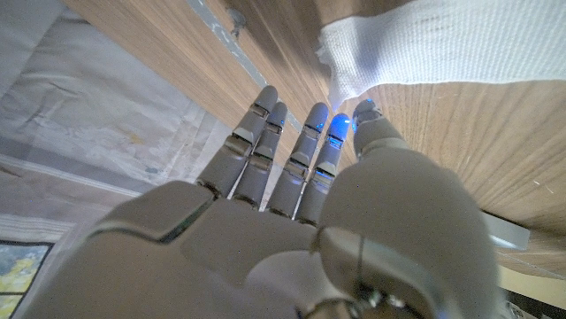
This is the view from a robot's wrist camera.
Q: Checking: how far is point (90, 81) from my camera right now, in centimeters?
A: It's about 29.7cm away.
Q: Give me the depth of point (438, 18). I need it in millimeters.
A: I'd estimate 90mm.
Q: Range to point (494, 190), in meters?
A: I'd say 0.211m.
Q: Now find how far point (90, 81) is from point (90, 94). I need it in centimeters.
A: 1.7cm or so.
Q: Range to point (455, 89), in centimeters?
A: 11.9cm or so.
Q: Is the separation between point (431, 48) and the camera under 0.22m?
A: yes
